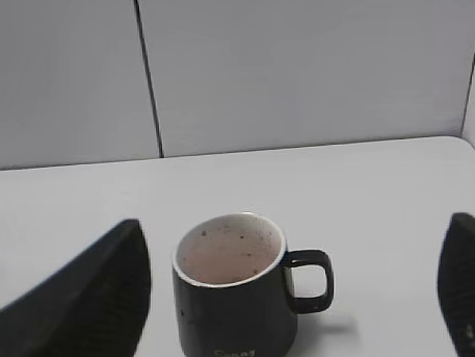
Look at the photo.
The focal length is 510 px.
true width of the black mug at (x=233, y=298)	110 millimetres
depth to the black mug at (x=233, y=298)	322 millimetres
